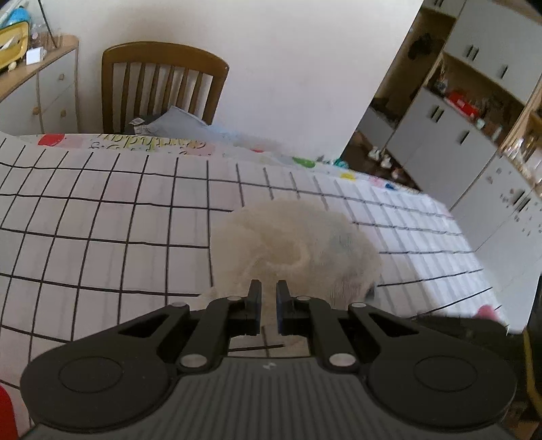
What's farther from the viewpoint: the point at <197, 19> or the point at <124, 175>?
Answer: Depth comparison of the point at <197, 19> and the point at <124, 175>: the farther is the point at <197, 19>.
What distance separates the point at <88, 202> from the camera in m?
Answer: Looking through the camera, the point at <88, 202> is about 0.208m away.
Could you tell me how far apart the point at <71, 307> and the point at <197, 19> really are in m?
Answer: The Euclidean distance from the point at <71, 307> to the point at <197, 19> measures 0.910m.
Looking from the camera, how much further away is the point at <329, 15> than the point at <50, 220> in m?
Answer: Behind the point at <50, 220>, at a greater camera distance, sits the point at <329, 15>, by 0.521m.
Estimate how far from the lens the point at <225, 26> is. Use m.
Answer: From the lens, the point at <225, 26> is about 0.674m away.
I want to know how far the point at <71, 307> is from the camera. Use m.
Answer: From the viewpoint of this photo, the point at <71, 307> is 0.145m away.
